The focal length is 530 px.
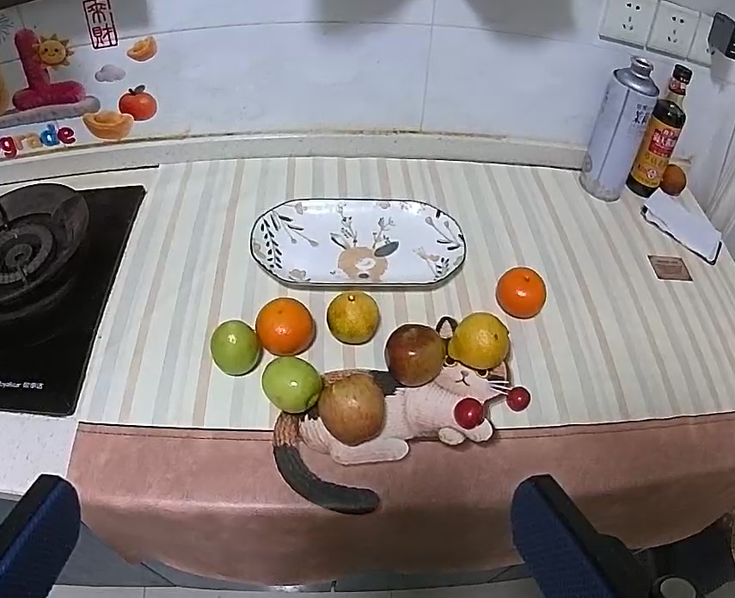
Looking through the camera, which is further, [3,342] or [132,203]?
[132,203]

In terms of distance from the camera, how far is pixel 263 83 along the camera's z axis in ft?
2.407

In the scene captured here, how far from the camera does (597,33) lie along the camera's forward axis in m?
0.687

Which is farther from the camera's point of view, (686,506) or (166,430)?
(686,506)

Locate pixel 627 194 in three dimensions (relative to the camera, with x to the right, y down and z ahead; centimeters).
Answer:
(46.6, -18.7, 84.7)

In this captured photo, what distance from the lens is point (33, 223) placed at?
2.192ft

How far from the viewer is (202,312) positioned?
61.6 cm

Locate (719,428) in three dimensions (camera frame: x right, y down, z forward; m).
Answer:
(0.461, 0.156, 0.555)

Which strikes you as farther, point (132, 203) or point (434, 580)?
point (434, 580)

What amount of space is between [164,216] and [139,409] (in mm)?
317

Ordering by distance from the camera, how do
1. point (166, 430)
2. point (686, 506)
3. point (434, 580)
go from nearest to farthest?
point (166, 430) < point (686, 506) < point (434, 580)

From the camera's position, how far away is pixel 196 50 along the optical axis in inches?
26.57

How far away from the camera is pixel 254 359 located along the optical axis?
0.554m

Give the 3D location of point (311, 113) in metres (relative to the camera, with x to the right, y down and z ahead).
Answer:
(-0.081, -0.289, 0.783)

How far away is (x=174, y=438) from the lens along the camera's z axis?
50.7 centimetres

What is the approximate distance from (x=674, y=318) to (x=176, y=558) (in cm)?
73.4

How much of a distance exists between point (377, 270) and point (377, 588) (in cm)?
82.0

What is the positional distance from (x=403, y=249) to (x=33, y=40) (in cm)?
63.2

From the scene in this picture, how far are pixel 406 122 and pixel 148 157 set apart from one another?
42.2cm

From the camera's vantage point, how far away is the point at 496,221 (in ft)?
2.503

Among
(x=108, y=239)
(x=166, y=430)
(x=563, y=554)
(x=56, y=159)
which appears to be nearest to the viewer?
(x=563, y=554)

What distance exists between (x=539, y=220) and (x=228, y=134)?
0.502 meters

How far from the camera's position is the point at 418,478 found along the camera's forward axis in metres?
0.503
